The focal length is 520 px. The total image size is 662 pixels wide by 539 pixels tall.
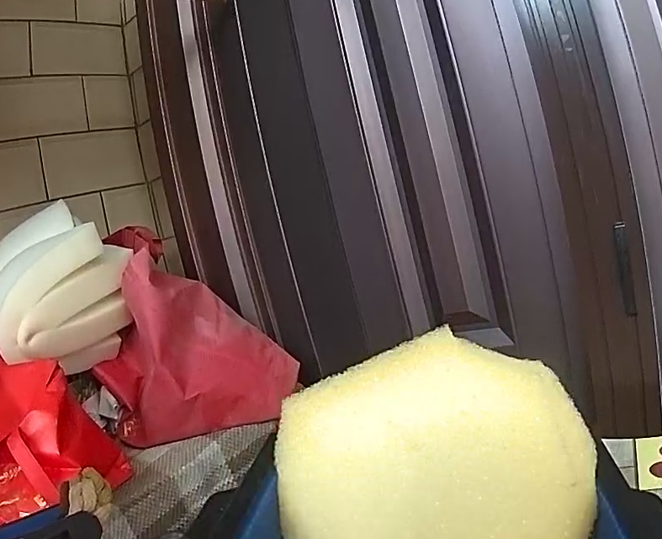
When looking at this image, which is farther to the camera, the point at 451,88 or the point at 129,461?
the point at 451,88

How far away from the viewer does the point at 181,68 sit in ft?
3.25

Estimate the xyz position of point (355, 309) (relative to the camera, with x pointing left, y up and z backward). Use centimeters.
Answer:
(-5.3, -8.7, -112.9)

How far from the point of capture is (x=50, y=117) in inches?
38.01

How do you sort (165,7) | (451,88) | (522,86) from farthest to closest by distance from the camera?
1. (165,7)
2. (451,88)
3. (522,86)

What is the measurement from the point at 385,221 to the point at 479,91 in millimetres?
325

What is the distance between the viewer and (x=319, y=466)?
90 millimetres

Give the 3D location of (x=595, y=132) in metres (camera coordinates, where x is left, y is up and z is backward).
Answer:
(-0.381, 0.210, -0.675)

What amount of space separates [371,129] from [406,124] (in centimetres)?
7.9

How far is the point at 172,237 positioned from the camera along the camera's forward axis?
111.6 centimetres

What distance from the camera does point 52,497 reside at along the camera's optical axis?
0.52 meters

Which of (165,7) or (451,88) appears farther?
(165,7)

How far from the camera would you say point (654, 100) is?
0.72 meters

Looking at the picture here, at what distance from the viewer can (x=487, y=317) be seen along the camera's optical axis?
0.97m

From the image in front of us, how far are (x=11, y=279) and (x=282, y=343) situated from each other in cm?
54.9

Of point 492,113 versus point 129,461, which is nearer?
point 129,461

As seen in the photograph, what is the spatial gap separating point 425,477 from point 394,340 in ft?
3.39

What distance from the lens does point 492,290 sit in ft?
3.13

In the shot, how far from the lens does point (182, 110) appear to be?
3.307ft

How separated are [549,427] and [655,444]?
69.7 centimetres

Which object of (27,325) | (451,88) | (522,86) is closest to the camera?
(27,325)

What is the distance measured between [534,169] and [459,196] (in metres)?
0.16

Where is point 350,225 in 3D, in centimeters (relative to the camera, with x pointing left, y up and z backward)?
(-4.0, 9.4, -110.2)
